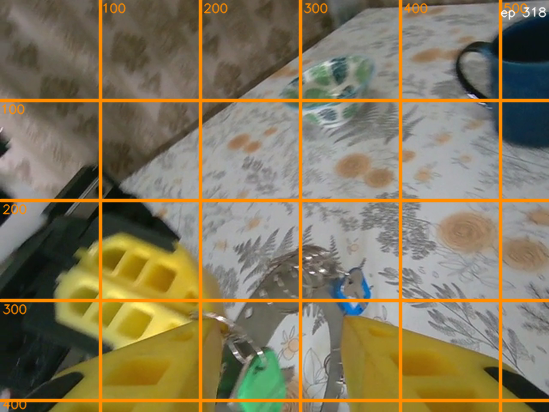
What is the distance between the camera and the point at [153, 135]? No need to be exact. 0.68 metres
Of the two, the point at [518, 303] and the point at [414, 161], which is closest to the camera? the point at [518, 303]
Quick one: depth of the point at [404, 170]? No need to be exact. 0.34 metres
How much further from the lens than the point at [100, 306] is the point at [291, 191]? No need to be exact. 0.27 metres
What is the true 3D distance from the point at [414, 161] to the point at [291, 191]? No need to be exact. 0.14 metres
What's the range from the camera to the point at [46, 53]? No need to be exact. 0.54 metres
